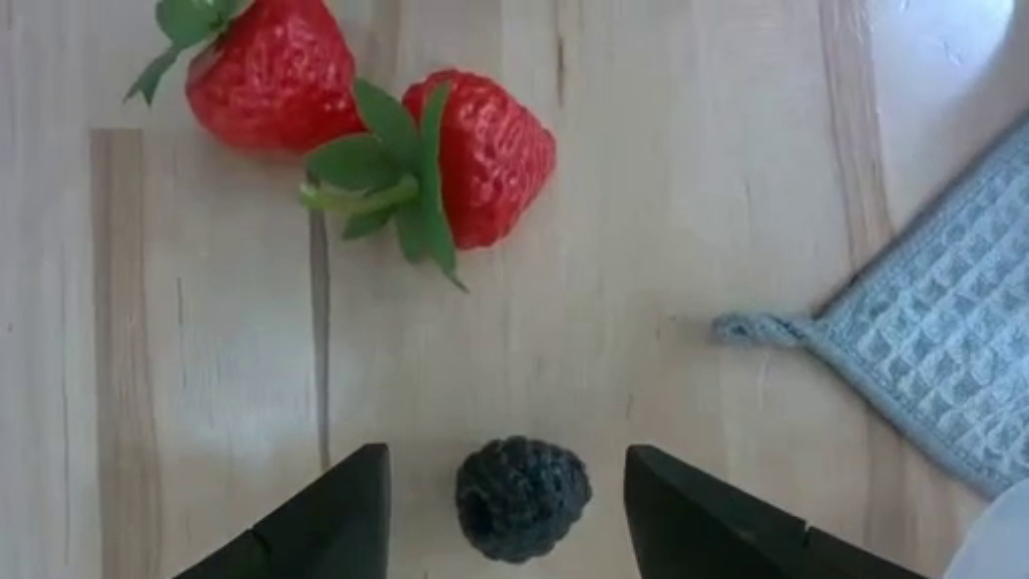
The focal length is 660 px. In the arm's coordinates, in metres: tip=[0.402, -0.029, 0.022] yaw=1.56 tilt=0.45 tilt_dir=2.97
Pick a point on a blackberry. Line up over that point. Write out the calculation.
Blackberry: at (521, 497)
Where the gripper would land: (514, 467)
Error right in the picture: about 0.001 m
Error up in the picture: about -0.005 m
Picture right, in the arm's axes = (cos(yaw), sin(yaw)) = (cos(1.56), sin(1.56)) = (0.011, 1.000)
Picture up, in the arm's axes = (-sin(yaw), cos(yaw)) = (-1.000, 0.011)
Move = error right * picture right + error up * picture up = 0.001 * (0.011, 1.000) + (-0.005) * (-1.000, 0.011) = (0.005, 0.001) m
New position = tip + move = (0.402, -0.029) + (0.005, 0.001) = (0.407, -0.028) m
Distance to move = sqrt(0.005^2 + 0.001^2) = 0.005 m
Already lined up (within 0.02 m)? 0.005 < 0.02, so yes
